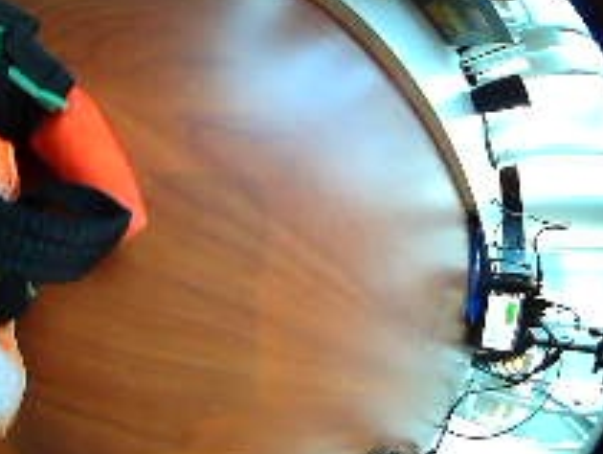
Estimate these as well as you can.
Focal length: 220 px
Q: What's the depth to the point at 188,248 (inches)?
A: 2.8 inches.
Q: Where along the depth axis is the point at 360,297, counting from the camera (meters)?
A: 0.122 meters.
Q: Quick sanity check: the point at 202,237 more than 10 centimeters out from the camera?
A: No.
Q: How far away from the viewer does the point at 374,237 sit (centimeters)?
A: 13.1 centimeters.
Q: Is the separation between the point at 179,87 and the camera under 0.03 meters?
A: No.
